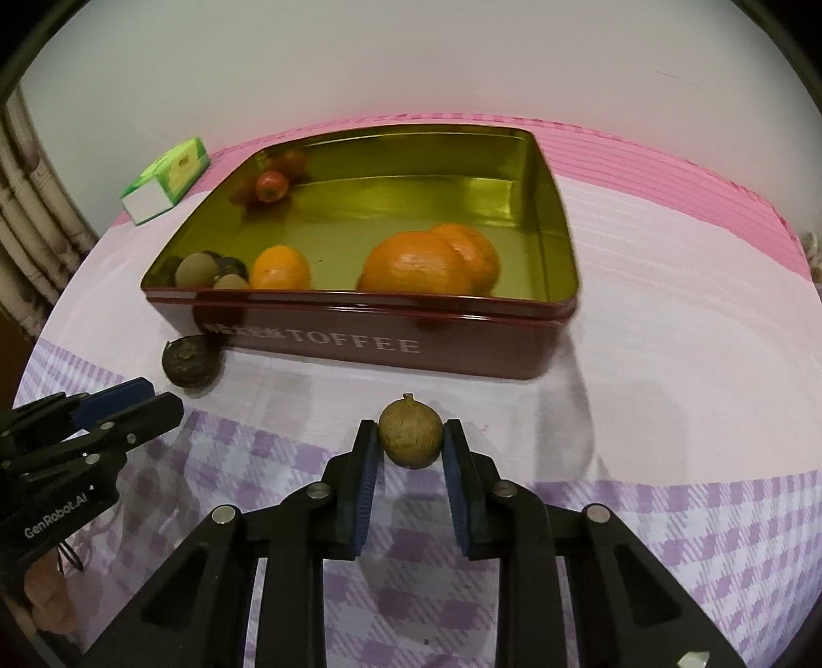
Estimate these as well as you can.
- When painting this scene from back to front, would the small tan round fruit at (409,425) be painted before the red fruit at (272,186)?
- no
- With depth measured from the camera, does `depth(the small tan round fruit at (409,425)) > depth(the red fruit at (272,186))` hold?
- no
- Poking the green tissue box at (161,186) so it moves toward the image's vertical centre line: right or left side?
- left
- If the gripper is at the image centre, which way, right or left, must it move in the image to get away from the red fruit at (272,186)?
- right
